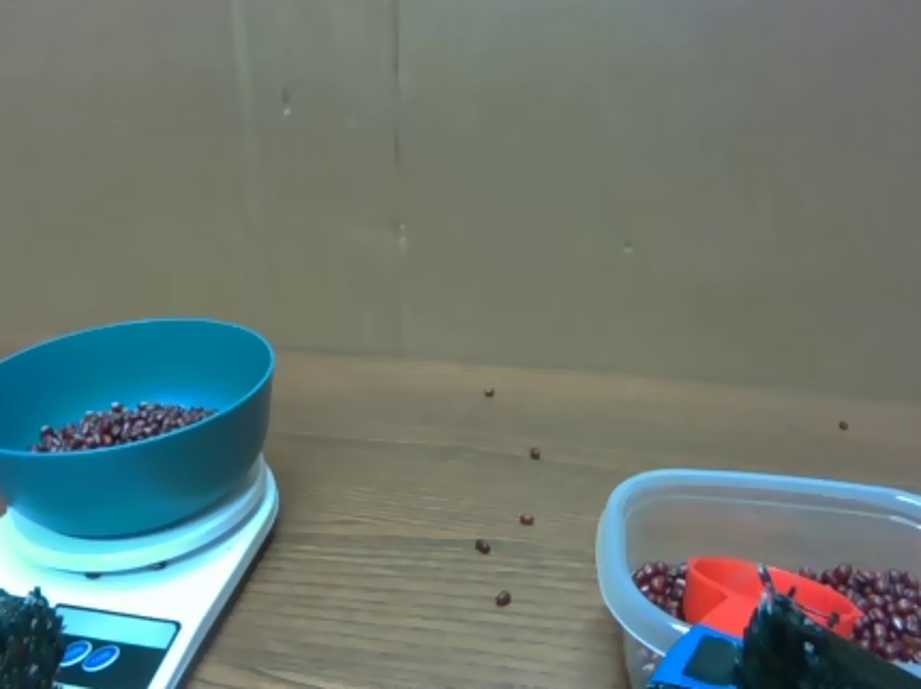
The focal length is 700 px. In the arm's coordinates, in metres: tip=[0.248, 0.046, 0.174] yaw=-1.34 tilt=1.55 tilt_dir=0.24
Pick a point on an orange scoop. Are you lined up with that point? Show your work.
Orange scoop: pixel (722, 595)
Spot straight below the gripper: below the image
Error right in the image ≈ 0.119 m
Error up in the image ≈ 0.135 m
Image right, in the arm's axes = (cos(yaw), sin(yaw)) = (cos(-1.34), sin(-1.34)) = (0.229, -0.973)
Image up, in the arm's axes = (-sin(yaw), cos(yaw)) = (0.973, 0.229)
Move = error right × image right + error up × image up = 0.119 × (0.229, -0.973) + 0.135 × (0.973, 0.229) = (0.159, -0.085) m
New position = tip + move = (0.248, 0.046) + (0.159, -0.085) = (0.407, -0.039) m
Distance to move = √(0.159² + (-0.085)²) = 0.180 m
Lined up (within 0.02 m)? 0.180 ≥ 0.02, so no
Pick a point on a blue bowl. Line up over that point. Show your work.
Blue bowl: pixel (118, 491)
Spot straight below the gripper: below the image
Error right in the image ≈ -0.137 m
Error up in the image ≈ 0.196 m
Image right, in the arm's axes = (cos(yaw), sin(yaw)) = (cos(-1.34), sin(-1.34)) = (0.229, -0.973)
Image up, in the arm's axes = (-sin(yaw), cos(yaw)) = (0.973, 0.229)
Move = error right × image right + error up × image up = -0.137 × (0.229, -0.973) + 0.196 × (0.973, 0.229) = (0.159, 0.178) m
New position = tip + move = (0.248, 0.046) + (0.159, 0.178) = (0.407, 0.224) m
Distance to move = √(0.159² + 0.178²) = 0.239 m
Lined up before moving (within 0.02 m)? 0.239 ≥ 0.02, so no
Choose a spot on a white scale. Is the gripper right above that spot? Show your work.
White scale: pixel (138, 591)
Spot straight below the gripper: below the image
Error right in the image ≈ -0.135 m
Error up in the image ≈ 0.189 m
Image right, in the arm's axes = (cos(yaw), sin(yaw)) = (cos(-1.34), sin(-1.34)) = (0.229, -0.973)
Image up, in the arm's axes = (-sin(yaw), cos(yaw)) = (0.973, 0.229)
Move = error right × image right + error up × image up = -0.135 × (0.229, -0.973) + 0.189 × (0.973, 0.229) = (0.153, 0.175) m
New position = tip + move = (0.248, 0.046) + (0.153, 0.175) = (0.401, 0.221) m
Distance to move = √(0.153² + 0.175²) = 0.232 m
Lined up (within 0.02 m)? 0.232 ≥ 0.02, so no
